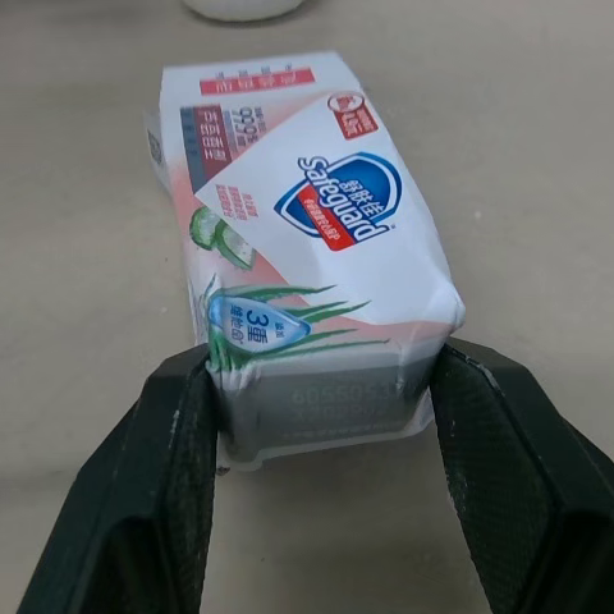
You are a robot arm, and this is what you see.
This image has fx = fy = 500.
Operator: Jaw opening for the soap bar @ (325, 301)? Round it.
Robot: 5 cm
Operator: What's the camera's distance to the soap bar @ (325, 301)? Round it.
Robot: Maybe 9 cm.
